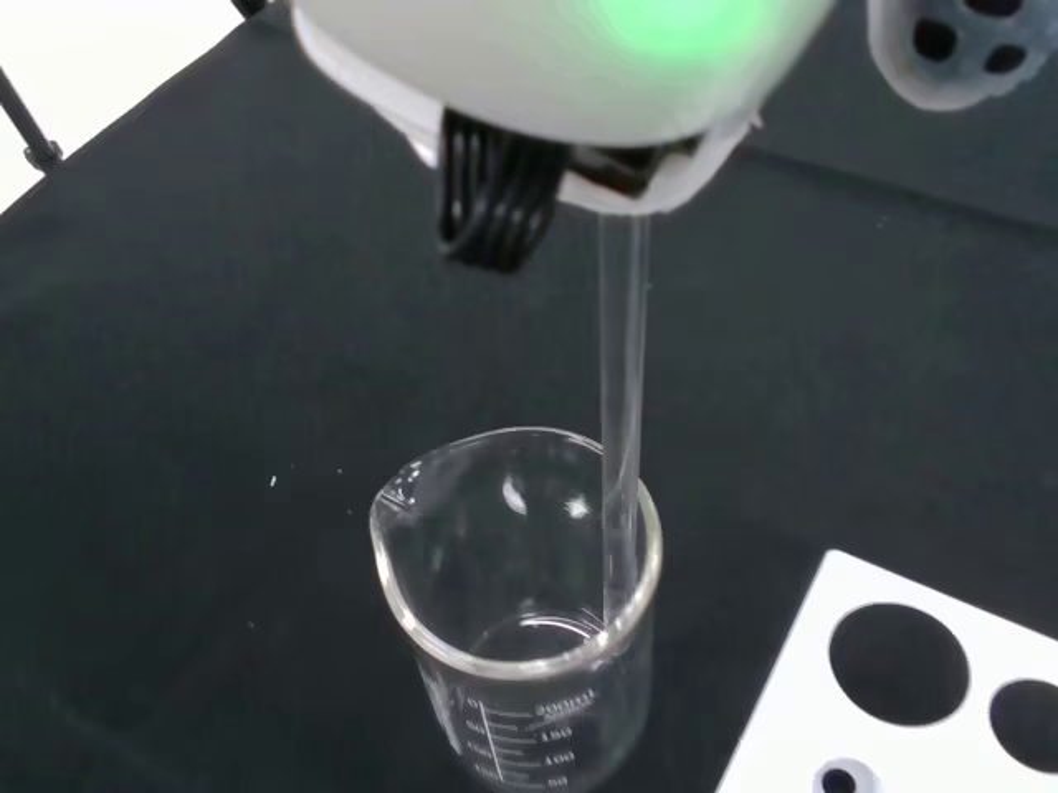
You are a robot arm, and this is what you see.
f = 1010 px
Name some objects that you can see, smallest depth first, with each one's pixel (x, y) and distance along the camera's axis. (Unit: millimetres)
white rack with holes: [881, 681], 223 mm
clear glass beaker: [488, 549], 279 mm

